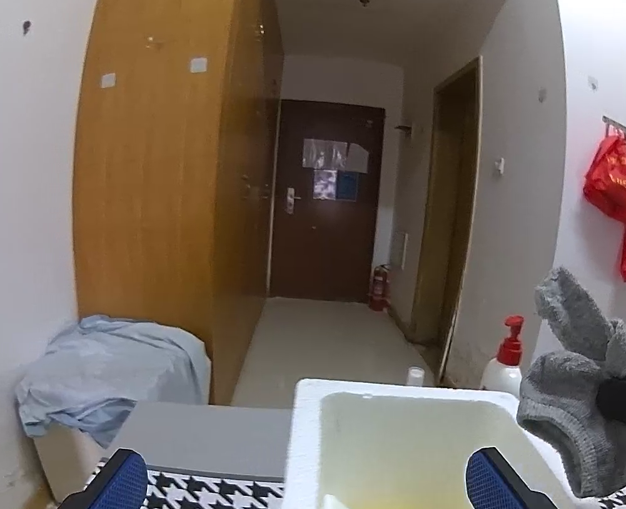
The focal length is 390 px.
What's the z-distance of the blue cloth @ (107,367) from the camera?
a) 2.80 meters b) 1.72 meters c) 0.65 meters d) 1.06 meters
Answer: d
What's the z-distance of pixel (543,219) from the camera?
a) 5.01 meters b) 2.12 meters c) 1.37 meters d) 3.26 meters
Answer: c
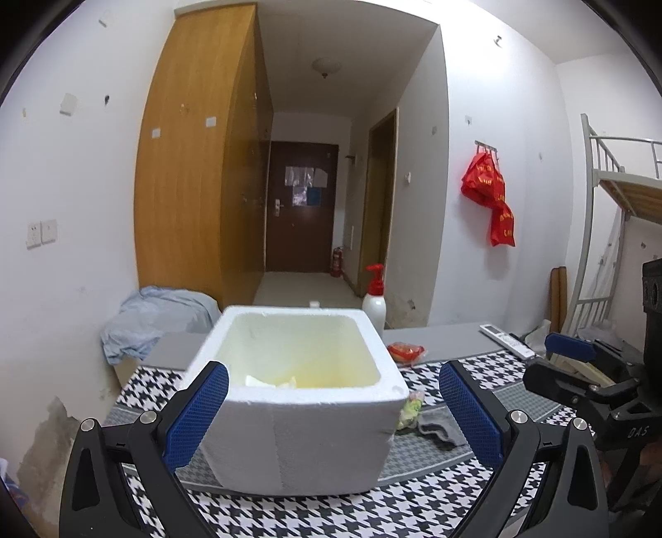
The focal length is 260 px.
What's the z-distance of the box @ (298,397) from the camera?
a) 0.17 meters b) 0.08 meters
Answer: a
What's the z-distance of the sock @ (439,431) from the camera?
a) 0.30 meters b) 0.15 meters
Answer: a
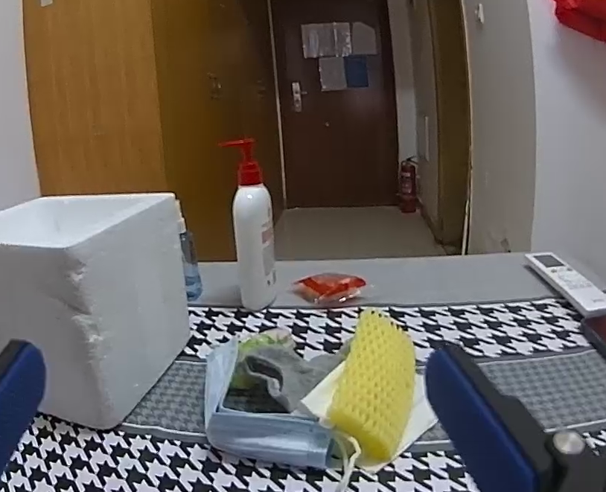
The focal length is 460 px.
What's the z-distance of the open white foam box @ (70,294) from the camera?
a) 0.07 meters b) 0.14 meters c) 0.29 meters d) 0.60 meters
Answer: c
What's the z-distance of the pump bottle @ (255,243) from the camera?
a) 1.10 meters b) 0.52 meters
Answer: b
